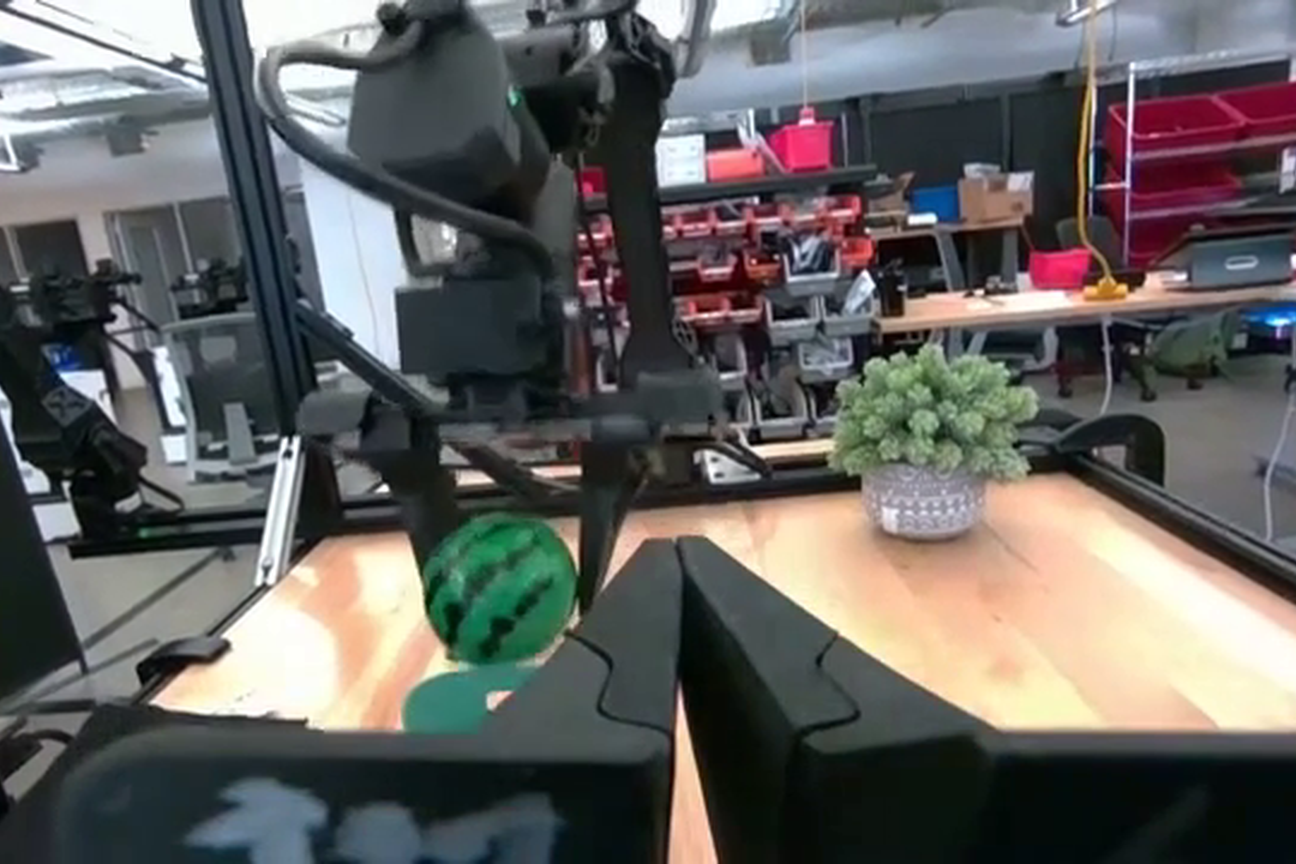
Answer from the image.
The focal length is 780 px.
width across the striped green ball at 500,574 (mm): 56
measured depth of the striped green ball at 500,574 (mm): 286
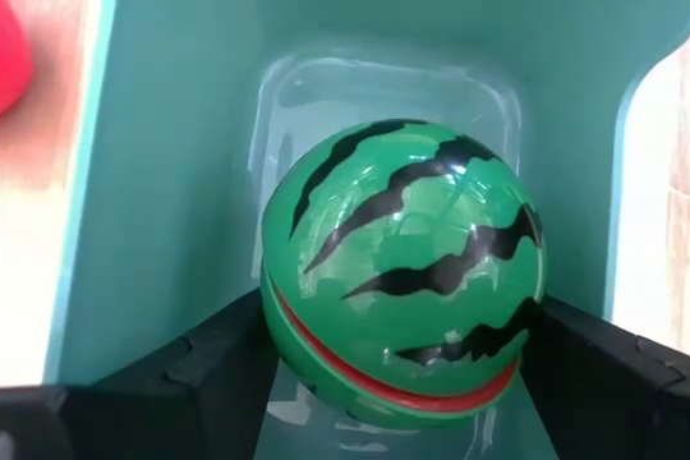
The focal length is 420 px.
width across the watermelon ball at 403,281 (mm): 54
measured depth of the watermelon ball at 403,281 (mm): 72
